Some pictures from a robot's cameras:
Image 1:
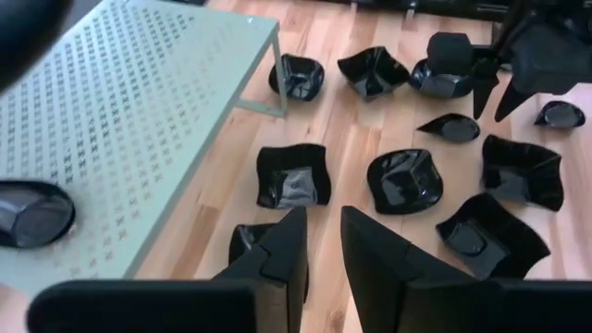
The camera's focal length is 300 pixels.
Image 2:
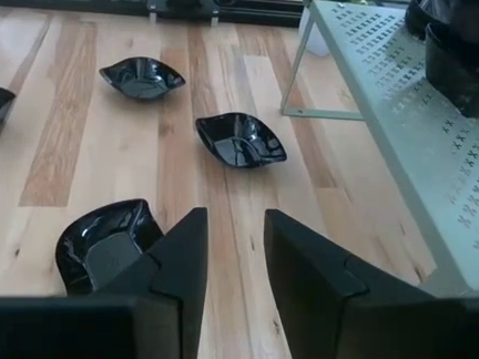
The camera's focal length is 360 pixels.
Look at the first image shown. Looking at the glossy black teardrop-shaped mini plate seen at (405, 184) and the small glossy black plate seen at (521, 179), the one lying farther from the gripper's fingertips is the small glossy black plate.
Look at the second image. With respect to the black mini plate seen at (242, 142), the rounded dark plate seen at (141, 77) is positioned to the left in the frame.
